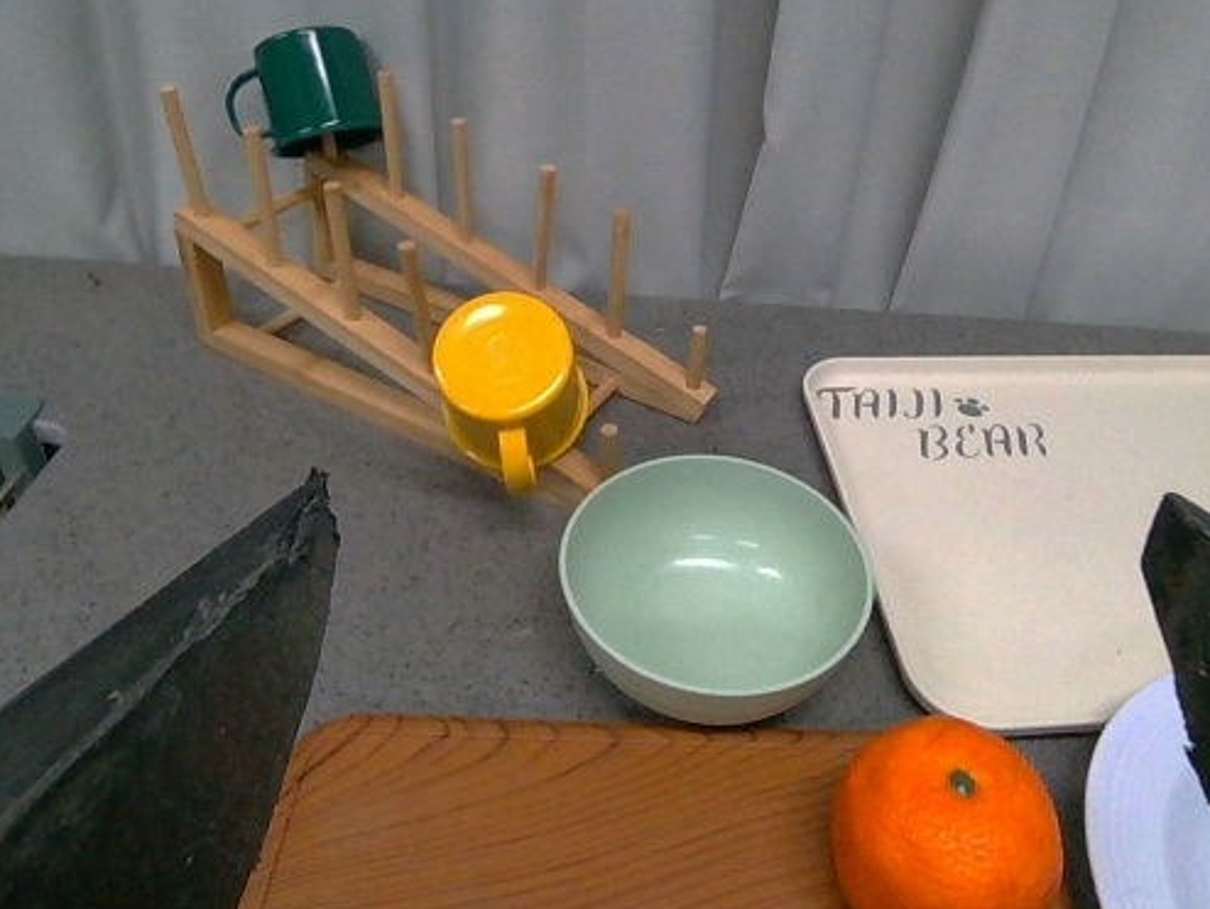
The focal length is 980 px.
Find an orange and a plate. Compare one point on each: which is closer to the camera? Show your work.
Orange: at (949, 824), depth: about 30.7 cm
Plate: at (1130, 839), depth: about 35.9 cm
Comparison: 30.7 < 35.9
Closer: orange
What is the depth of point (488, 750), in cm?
38.7
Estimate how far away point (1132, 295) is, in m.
0.71
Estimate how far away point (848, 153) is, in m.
0.65
